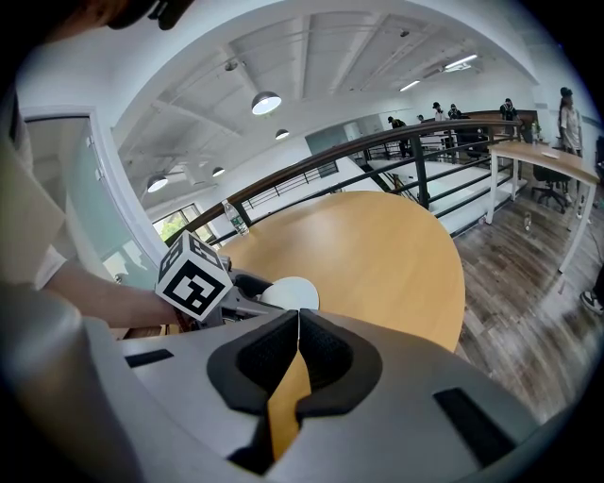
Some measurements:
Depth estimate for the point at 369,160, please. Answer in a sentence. From the viewpoint of this photo, the point at 369,160 is 5571 mm away.
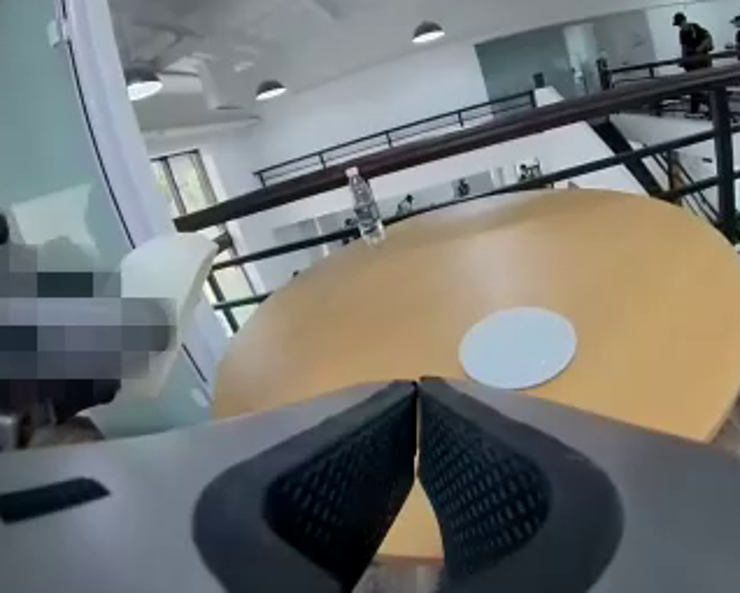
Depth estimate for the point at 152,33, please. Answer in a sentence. From the viewpoint of this photo, the point at 152,33 is 3513 mm away.
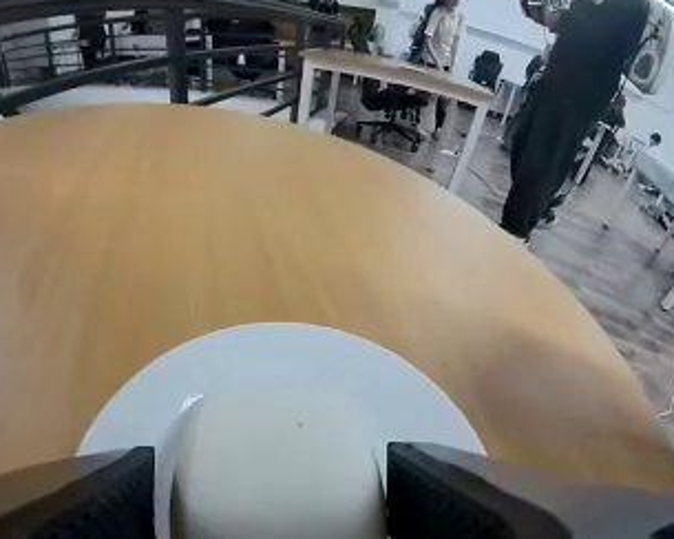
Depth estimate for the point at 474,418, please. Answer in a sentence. From the viewpoint of this photo, the point at 474,418 is 136 mm away.
